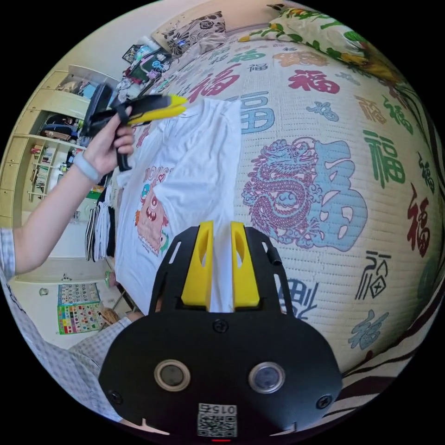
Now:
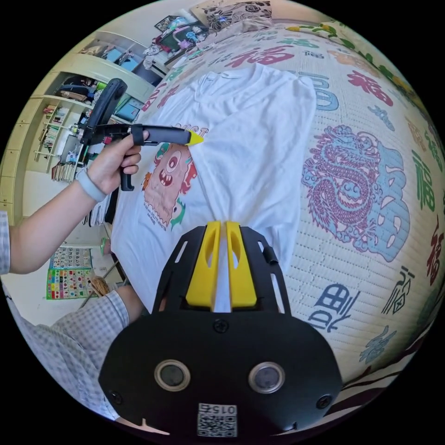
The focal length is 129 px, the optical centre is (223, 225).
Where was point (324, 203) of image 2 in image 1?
[263, 216]
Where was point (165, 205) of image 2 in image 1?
[154, 236]
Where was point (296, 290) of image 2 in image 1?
hidden
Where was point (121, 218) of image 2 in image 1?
[121, 251]
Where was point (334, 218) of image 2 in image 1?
[273, 226]
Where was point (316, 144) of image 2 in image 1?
[253, 168]
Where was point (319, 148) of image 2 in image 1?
[255, 170]
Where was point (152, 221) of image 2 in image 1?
[146, 250]
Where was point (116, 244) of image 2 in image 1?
[120, 274]
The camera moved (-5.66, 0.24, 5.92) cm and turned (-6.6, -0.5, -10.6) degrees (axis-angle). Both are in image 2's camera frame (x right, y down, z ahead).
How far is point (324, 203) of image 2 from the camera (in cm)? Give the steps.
In image 1: (263, 216)
Lens distortion: too large to triangulate
Depth by eye: about 12.7 cm
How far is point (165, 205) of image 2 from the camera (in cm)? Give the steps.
In image 1: (154, 236)
Lens distortion: too large to triangulate
Depth by eye: about 26.2 cm
